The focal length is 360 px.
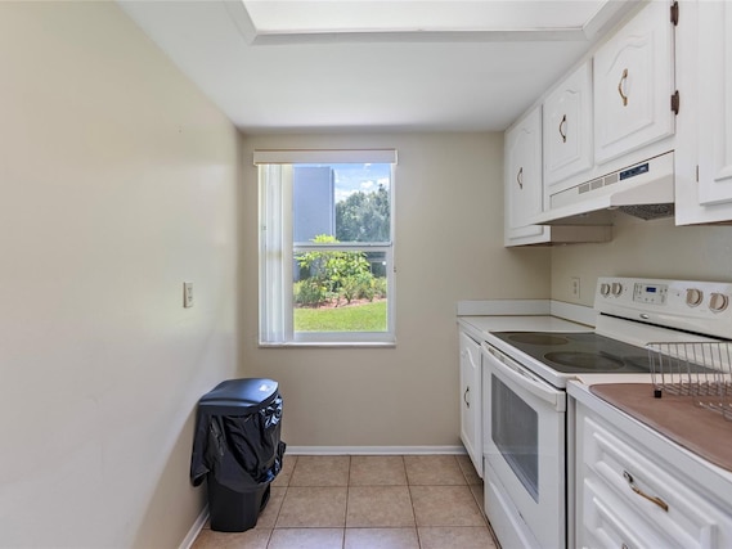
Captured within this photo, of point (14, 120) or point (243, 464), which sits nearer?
point (14, 120)

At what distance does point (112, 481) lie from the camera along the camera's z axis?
1.17m

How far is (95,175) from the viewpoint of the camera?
3.61 feet

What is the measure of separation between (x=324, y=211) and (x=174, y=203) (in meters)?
1.17

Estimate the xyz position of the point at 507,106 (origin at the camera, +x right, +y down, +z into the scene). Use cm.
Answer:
(80, -96, 203)

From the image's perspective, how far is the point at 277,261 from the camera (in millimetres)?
2504

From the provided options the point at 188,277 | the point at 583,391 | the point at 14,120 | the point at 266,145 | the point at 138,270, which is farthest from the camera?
the point at 266,145

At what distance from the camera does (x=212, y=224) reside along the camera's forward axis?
1989 mm

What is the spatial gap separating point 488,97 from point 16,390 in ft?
7.16

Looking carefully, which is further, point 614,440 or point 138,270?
point 138,270

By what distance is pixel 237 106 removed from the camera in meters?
2.02

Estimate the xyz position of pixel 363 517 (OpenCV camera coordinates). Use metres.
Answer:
(-0.01, 1.26, 1.87)

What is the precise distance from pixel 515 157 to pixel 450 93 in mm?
676

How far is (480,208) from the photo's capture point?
8.17 feet

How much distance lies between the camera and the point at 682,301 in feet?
4.37

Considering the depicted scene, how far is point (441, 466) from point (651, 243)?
1.75m

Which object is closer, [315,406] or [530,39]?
[530,39]

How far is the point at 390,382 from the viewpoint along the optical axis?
2.50m

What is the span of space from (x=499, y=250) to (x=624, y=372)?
138 cm

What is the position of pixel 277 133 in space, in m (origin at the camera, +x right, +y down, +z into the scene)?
(-0.60, -0.96, 2.44)

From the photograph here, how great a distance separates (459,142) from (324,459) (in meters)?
2.35

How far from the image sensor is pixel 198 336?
181cm

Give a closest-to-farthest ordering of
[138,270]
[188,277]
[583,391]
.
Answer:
1. [583,391]
2. [138,270]
3. [188,277]
